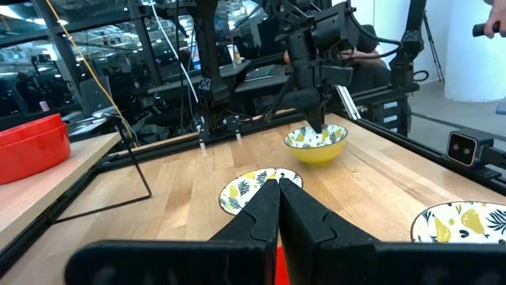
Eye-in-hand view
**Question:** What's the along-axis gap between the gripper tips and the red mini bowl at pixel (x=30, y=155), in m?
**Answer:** Around 0.197 m

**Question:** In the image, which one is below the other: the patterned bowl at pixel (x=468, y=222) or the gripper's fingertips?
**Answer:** The patterned bowl at pixel (x=468, y=222)

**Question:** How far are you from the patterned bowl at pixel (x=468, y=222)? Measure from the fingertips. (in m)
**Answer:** Around 0.249 m

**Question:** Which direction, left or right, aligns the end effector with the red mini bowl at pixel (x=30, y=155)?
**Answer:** Left

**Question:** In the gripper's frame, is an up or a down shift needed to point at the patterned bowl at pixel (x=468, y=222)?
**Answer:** Down

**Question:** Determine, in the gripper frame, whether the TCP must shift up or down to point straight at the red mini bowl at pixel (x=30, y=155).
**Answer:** Down

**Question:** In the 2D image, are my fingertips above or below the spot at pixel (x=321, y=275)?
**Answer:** Above

